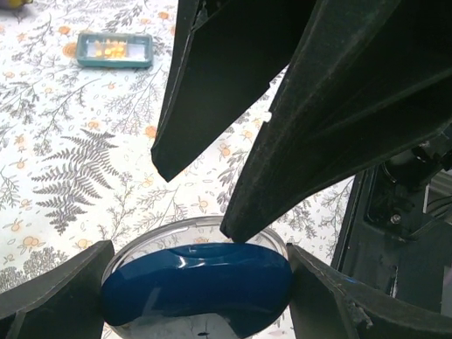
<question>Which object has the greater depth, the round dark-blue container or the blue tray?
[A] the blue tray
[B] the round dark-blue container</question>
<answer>A</answer>
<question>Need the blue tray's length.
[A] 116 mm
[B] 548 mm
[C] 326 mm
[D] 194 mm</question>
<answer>A</answer>
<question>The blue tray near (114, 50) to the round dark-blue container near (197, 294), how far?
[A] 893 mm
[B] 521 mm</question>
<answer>B</answer>
